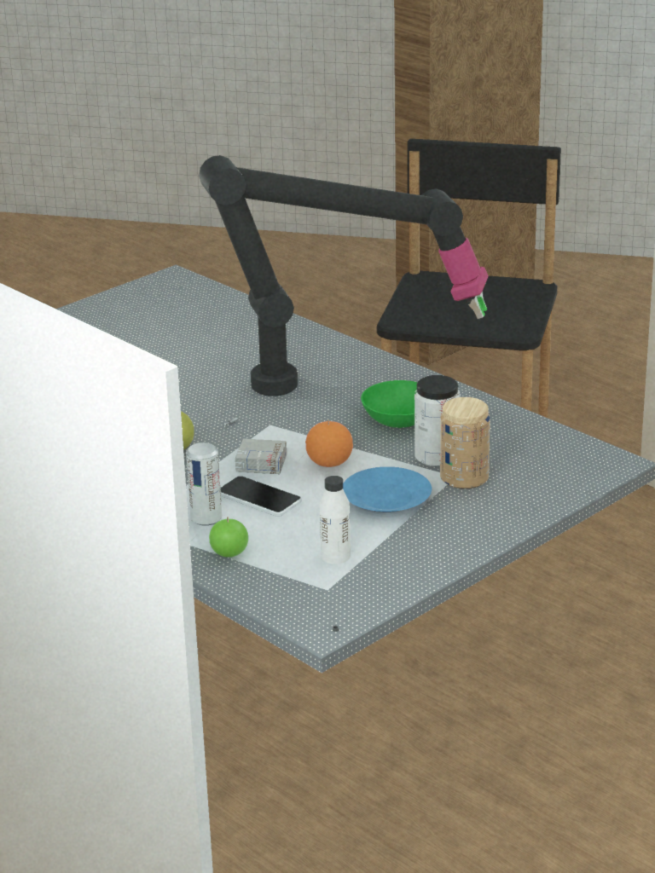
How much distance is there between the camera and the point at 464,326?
479.1 cm

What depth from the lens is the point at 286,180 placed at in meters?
3.288

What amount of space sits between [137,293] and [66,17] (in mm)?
2896

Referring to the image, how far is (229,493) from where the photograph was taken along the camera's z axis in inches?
122.11

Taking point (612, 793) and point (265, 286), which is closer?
point (265, 286)

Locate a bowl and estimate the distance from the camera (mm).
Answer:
(391,402), 3380 mm

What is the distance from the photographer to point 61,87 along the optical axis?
660.8 centimetres

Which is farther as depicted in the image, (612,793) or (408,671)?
(408,671)

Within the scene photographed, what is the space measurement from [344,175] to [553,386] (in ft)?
4.695

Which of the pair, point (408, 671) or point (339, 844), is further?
point (408, 671)

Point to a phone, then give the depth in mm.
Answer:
(259, 496), 3089 mm

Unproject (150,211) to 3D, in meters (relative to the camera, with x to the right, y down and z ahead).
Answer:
(-0.663, -0.846, 6.757)

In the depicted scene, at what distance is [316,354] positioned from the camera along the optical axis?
11.819 feet

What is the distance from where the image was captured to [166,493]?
7.688 ft

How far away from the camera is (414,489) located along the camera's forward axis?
10.165 ft

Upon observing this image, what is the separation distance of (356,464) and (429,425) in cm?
15.5

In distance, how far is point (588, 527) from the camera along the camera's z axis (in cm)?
475.4

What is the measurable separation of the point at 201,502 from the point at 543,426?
69.2 cm

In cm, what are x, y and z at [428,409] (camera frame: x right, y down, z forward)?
(17.5, -4.7, 312.8)
